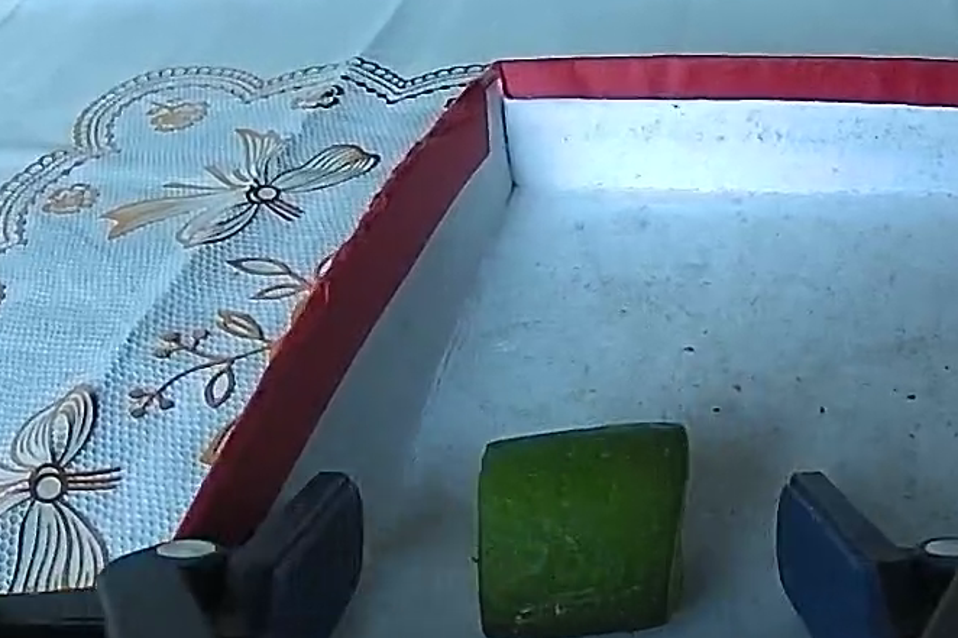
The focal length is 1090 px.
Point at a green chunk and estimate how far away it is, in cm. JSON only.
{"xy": [579, 515], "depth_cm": 14.6}
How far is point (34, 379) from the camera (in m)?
0.226
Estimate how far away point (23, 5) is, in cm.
45.5
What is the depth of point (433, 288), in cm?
22.3
